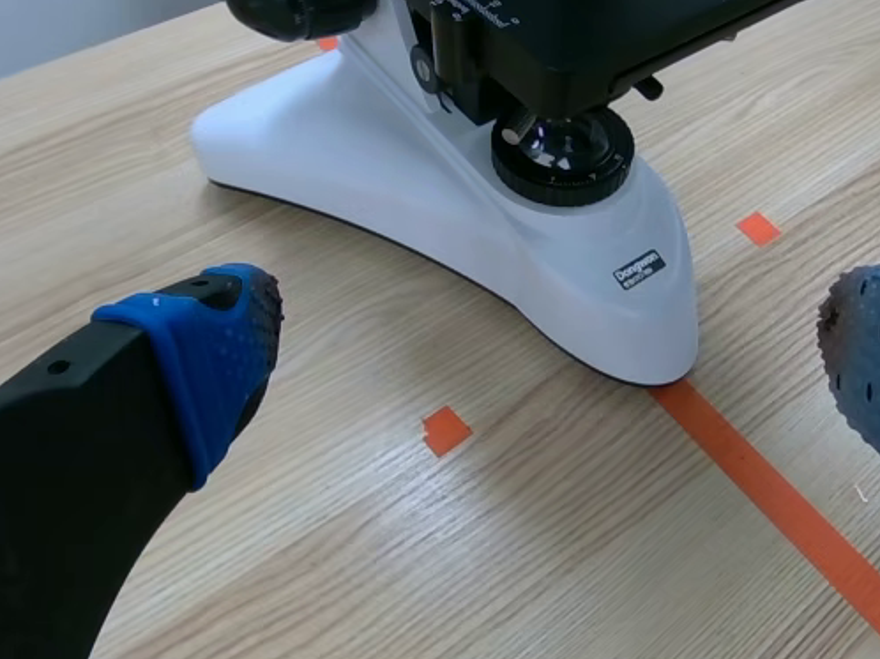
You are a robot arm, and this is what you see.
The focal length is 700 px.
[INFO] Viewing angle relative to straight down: 34°
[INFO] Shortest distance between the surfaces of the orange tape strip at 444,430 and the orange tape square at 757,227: 196 mm
